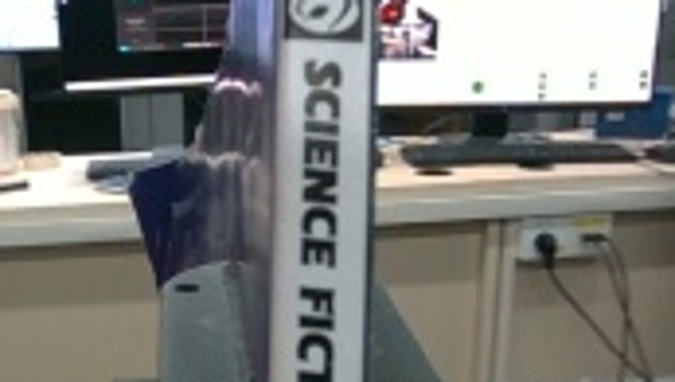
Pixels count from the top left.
Compare the spot at pixel 630,114 with the science fiction world book seen at 321,290: which one is closer to the camera?
The science fiction world book seen at 321,290
How far into the scene is the spot at pixel 407,37, counting from the camera?
1.83 metres
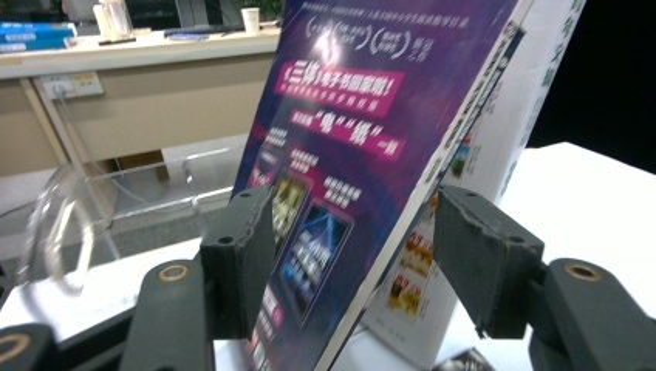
Compare the tilted purple book seen at 364,147 with the spot at pixel 226,54: which one is closer to the camera?
The tilted purple book seen at 364,147
How far into the scene is the spot at pixel 331,330, counting from the camera?
0.17 metres
